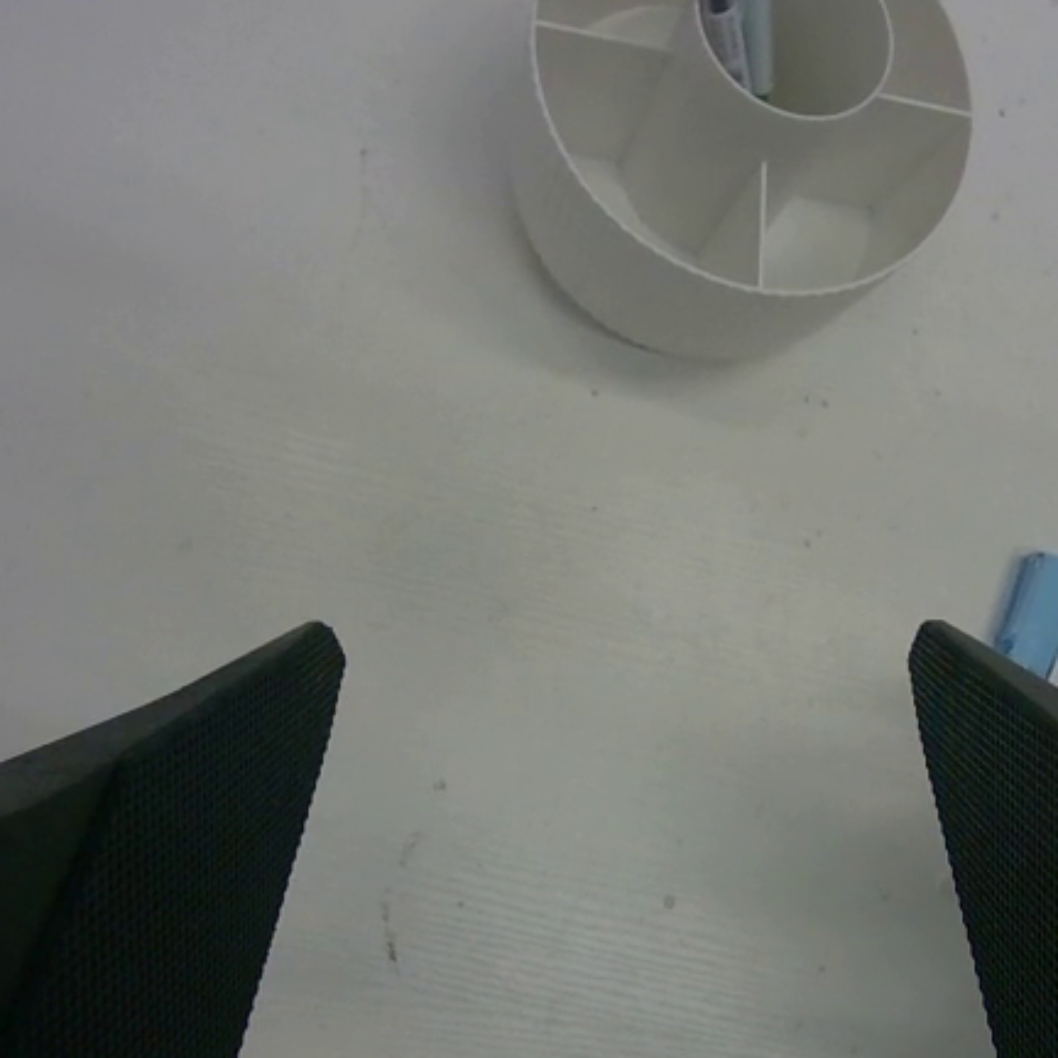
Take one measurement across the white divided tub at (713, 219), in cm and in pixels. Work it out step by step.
Actual size ~ 14.8 cm
Edge pixels: (517, 145), (968, 145)
Size in the image = 968 - 517 = 451 px
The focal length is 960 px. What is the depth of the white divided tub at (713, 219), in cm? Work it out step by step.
Distance from the camera = focal length * actual size / size in the image = 960 * 14.8 / 451 = 31.5 cm
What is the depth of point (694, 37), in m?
0.272
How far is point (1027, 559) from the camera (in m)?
0.397
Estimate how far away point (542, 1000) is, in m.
0.328
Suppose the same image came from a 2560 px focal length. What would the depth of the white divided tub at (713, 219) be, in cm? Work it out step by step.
Distance from the camera = focal length * actual size / size in the image = 2560 * 14.8 / 451 = 84.0 cm
